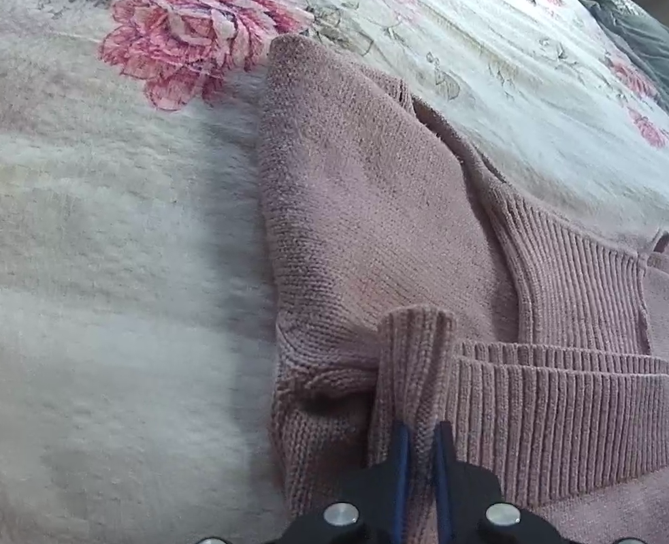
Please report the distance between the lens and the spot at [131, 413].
4.4in

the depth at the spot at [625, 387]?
8.9in

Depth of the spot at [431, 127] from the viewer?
9.2in

